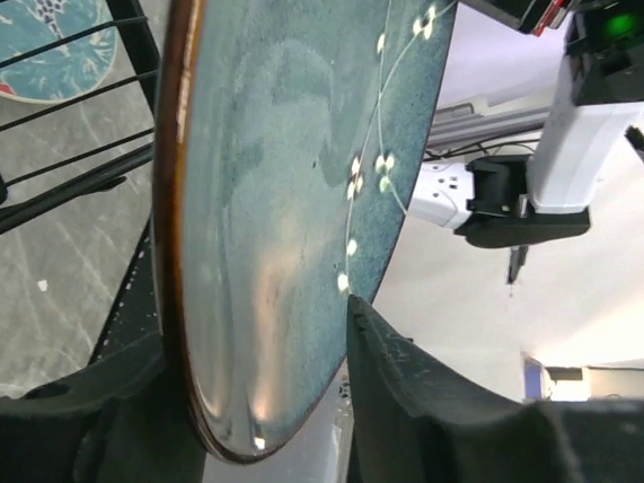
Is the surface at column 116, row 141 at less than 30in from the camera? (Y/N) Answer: Y
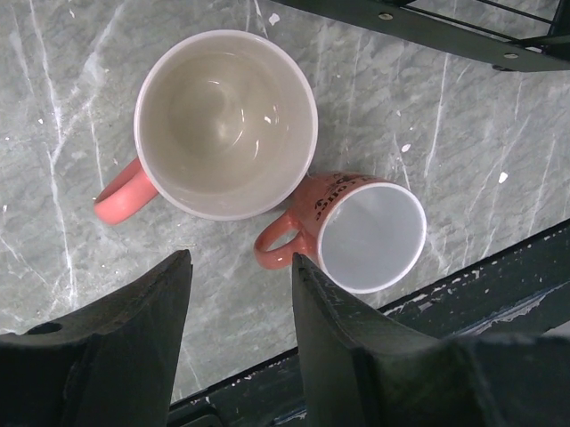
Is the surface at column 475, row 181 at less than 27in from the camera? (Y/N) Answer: Y
